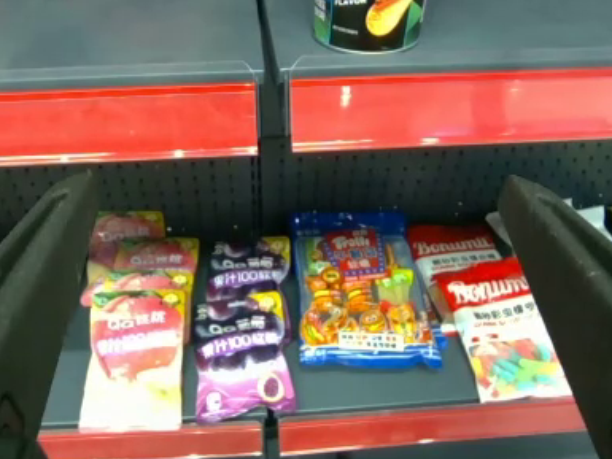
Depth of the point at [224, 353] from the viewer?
59.1 centimetres.

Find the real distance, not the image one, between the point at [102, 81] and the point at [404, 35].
17.1 centimetres.

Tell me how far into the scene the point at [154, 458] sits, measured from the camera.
55.8 centimetres.

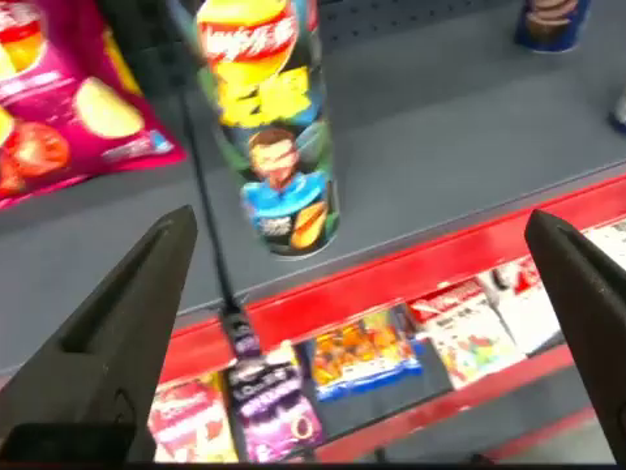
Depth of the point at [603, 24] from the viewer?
45.9 centimetres.

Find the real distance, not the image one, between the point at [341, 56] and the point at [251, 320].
32.8 centimetres.

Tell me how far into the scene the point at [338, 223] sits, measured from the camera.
31.8 centimetres.

